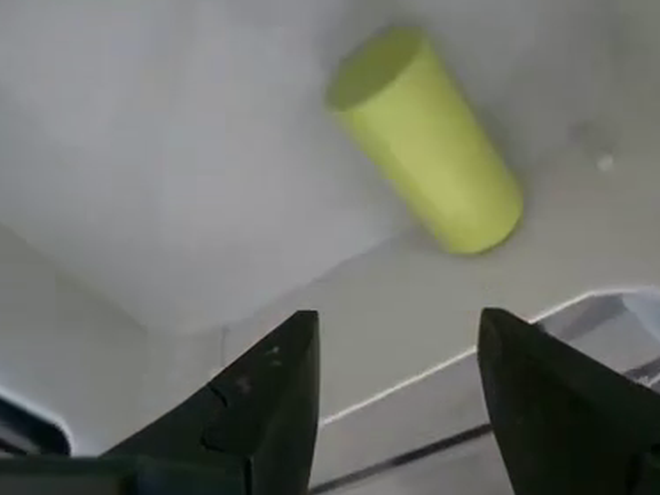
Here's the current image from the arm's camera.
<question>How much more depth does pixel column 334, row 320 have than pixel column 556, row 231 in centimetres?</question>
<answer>~2.8 centimeters</answer>
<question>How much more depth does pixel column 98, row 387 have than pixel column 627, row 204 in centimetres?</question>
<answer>~2.7 centimeters</answer>
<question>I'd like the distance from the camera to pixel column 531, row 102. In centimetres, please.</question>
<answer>~17.2 centimeters</answer>
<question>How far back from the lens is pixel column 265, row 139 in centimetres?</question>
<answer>~17.1 centimeters</answer>
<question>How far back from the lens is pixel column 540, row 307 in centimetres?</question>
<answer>~15.0 centimeters</answer>
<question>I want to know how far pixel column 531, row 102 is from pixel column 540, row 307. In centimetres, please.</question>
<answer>~6.4 centimeters</answer>
